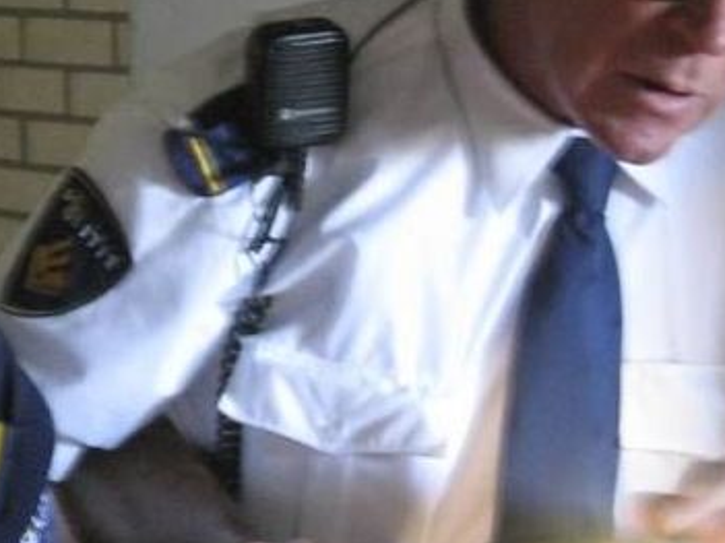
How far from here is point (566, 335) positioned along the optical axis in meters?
1.85

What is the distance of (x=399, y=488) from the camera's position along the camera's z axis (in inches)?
74.3

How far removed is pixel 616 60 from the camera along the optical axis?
1781 millimetres

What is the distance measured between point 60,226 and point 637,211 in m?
0.47

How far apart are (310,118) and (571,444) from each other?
0.33 metres

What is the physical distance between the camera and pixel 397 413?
6.11 ft

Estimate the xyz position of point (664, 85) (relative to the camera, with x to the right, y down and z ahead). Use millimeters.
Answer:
(224, -139, 1762)

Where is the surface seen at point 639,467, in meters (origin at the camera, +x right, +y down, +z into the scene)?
(0.23, 0.16, 1.93)

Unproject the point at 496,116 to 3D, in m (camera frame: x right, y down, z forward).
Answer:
(0.11, -0.12, 1.88)

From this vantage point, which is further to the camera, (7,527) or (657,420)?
(657,420)

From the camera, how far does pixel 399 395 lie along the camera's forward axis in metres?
1.86

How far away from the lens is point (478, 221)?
1.89 metres

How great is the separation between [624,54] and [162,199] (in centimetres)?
38

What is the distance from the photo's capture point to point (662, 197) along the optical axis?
1934 mm

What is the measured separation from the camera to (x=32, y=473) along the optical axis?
1.65 metres

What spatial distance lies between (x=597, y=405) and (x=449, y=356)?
13cm

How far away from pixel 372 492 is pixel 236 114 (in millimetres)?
328

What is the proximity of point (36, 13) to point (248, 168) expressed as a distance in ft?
5.85

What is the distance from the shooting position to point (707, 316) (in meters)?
1.95
